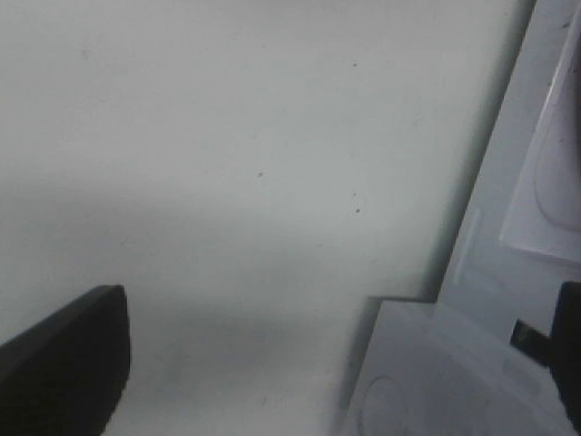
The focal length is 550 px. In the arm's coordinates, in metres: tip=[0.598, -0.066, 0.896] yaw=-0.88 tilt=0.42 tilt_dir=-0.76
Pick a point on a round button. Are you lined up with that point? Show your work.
Round button: pixel (382, 414)
Spot straight below the gripper: (201, 156)
Error right in the image: about 0.066 m
Error up in the image: about -0.119 m
Image right, in the arm's axes = (cos(yaw), sin(yaw)) = (cos(-0.88), sin(-0.88)) = (0.637, -0.771)
Image up, in the arm's axes = (-sin(yaw), cos(yaw)) = (0.771, 0.637)
Move = error right * image right + error up * image up = 0.066 * (0.637, -0.771) + (-0.119) * (0.771, 0.637) = (-0.050, -0.127) m
New position = tip + move = (0.598, -0.066) + (-0.050, -0.127) = (0.548, -0.193) m
Distance to move = sqrt((-0.050)^2 + (-0.127)^2) = 0.136 m
Lined up (within 0.02 m)? 0.136 >= 0.02, so no
